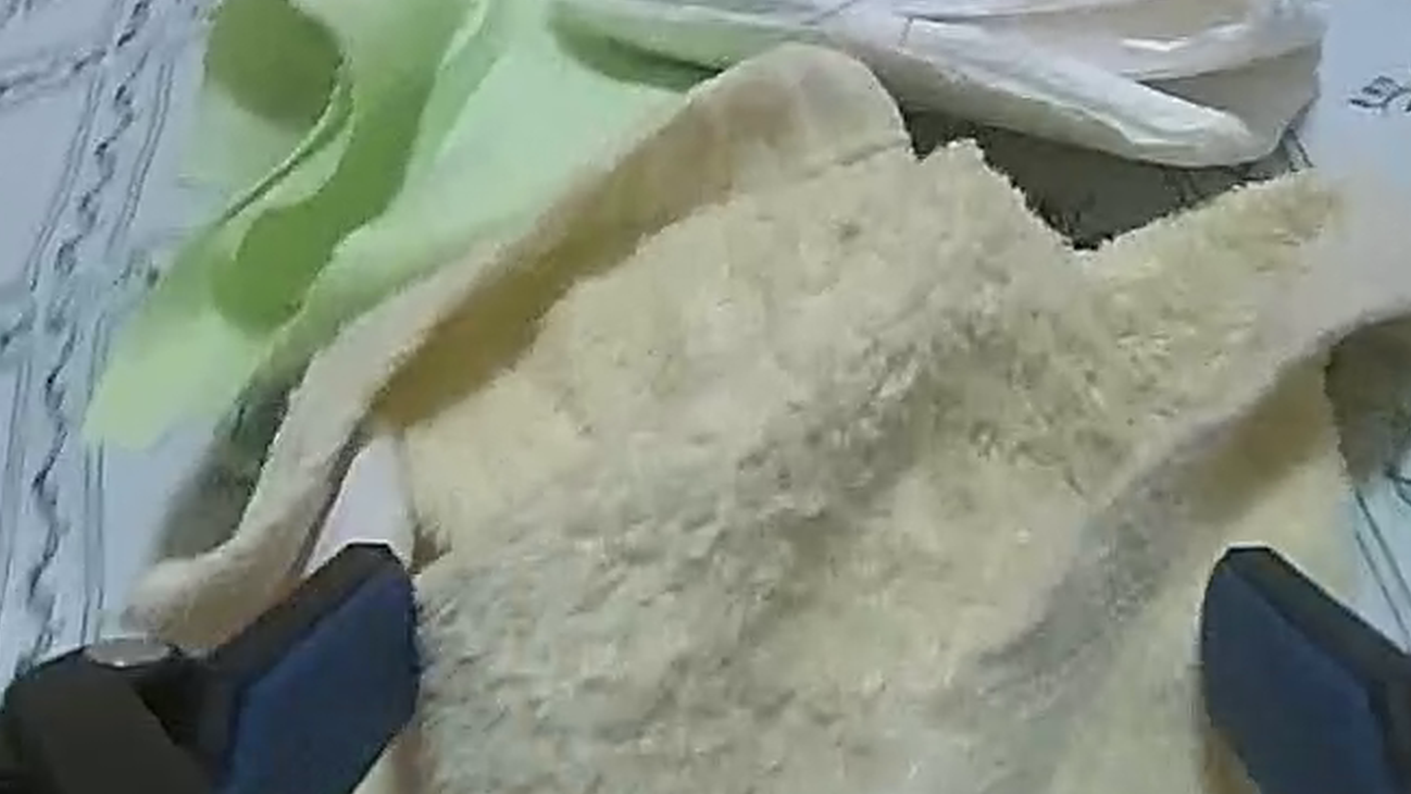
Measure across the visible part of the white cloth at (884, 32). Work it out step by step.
Real size ≈ 11.9 cm
Endpoints: (555, 5), (1316, 68)
Size in pixels = √((1316 − 555)² + (68 − 5)²) = 764 px
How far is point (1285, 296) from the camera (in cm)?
18.7
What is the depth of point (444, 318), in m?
0.197
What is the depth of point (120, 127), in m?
0.316
